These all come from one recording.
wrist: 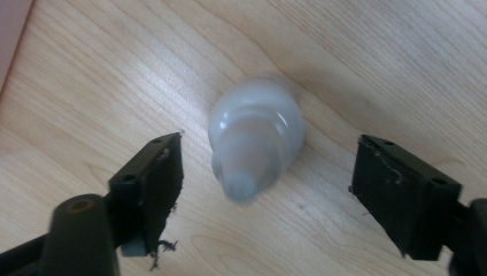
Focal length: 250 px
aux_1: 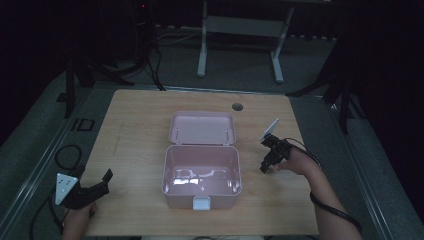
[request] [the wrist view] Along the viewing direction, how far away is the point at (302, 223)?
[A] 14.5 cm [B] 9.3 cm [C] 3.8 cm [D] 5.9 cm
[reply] A
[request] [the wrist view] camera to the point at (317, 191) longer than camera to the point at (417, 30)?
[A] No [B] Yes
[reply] B
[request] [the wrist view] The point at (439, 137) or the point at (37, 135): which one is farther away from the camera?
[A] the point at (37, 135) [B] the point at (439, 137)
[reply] A
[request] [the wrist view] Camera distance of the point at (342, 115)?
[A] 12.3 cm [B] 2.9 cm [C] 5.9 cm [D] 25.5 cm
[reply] A
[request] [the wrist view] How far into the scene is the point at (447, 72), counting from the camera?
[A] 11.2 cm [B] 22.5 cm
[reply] A
